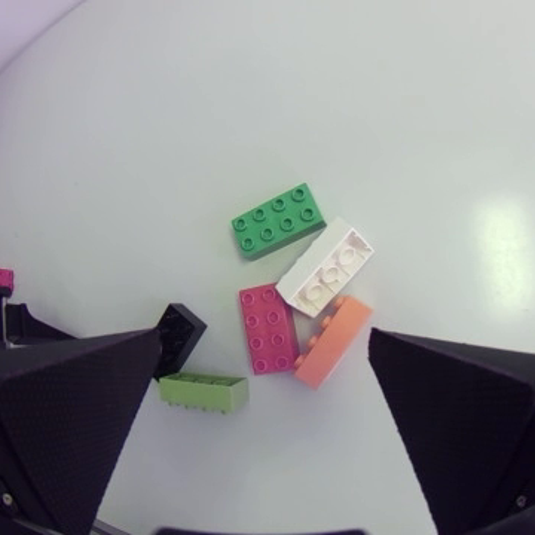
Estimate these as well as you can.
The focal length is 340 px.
Compute the real length of the pink large brick near (268, 312). [cm]

6.1 centimeters.

depth from camera for the pink large brick near (268, 312)
[cm]

23.2 centimeters.

